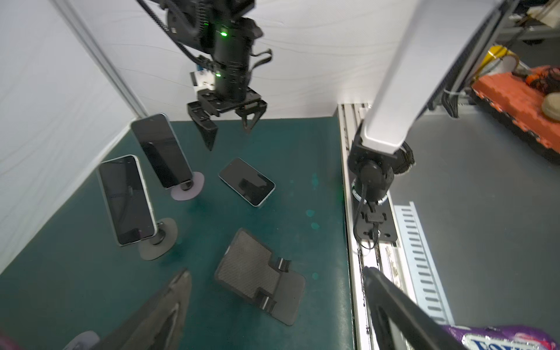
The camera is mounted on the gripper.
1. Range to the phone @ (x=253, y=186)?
around 466 millimetres
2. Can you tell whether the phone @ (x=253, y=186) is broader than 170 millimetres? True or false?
false
